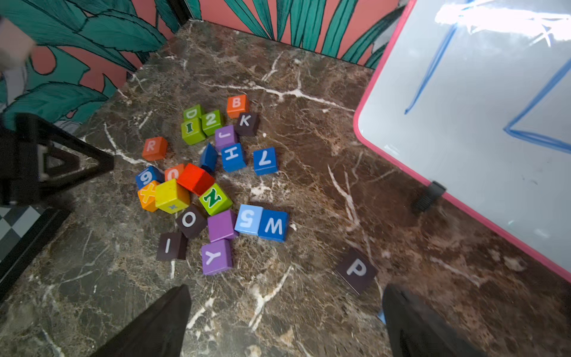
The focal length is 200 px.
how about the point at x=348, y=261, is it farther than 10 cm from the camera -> Yes.
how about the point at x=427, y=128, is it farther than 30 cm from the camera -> No.
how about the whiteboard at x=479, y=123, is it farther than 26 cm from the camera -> No.
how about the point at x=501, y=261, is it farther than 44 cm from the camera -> No.
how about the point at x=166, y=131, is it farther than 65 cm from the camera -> No.
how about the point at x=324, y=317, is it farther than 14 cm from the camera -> Yes.
